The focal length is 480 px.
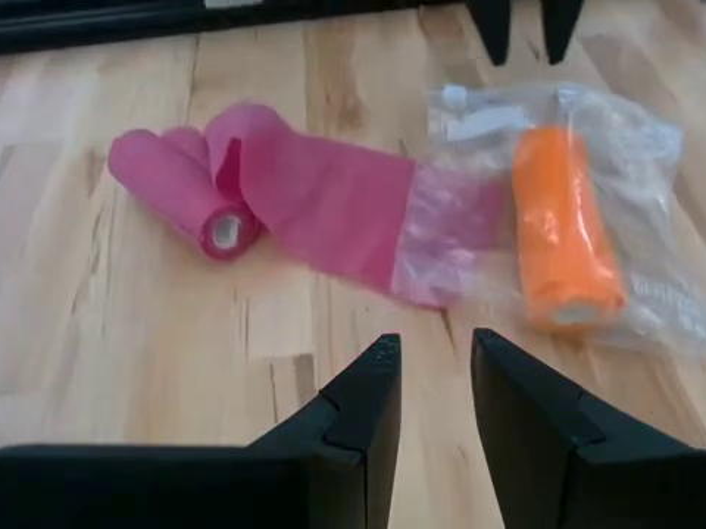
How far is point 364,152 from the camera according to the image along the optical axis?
0.32 metres

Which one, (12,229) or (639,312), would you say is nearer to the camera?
(639,312)

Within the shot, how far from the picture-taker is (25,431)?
0.24 meters

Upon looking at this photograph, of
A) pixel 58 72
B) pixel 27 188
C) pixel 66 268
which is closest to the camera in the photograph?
pixel 66 268

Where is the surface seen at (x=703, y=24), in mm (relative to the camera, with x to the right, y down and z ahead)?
(291, -200, 367)

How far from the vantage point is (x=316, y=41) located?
0.41 meters

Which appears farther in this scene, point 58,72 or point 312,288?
point 58,72

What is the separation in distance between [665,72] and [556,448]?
38.7cm

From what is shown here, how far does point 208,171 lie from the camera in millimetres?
277

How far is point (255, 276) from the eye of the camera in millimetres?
274

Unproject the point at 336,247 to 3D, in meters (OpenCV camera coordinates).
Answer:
(-0.009, -0.010, 0.277)

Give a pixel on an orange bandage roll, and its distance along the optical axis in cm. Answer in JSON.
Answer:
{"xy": [565, 228], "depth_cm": 22.0}

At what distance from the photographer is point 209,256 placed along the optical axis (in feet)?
0.88

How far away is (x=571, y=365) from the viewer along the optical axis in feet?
0.72

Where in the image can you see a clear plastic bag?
(631, 175)

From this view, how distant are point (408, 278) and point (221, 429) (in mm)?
119

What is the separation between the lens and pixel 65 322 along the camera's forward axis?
272 mm

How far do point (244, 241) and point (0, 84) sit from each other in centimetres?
29.9

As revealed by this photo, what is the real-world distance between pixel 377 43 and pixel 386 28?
0.95 inches
